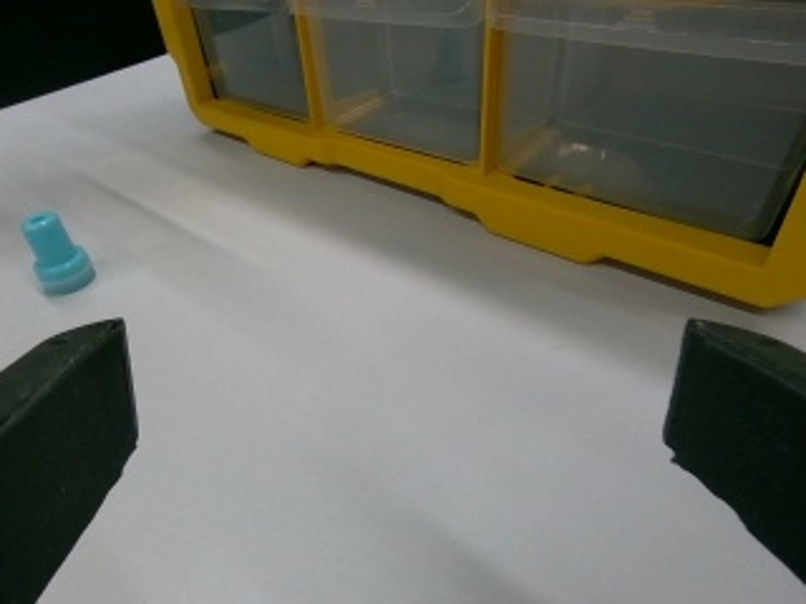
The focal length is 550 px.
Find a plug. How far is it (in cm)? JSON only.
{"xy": [54, 252], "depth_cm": 26.1}
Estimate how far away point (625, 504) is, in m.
0.15
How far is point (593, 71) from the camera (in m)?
0.21
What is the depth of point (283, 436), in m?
0.18
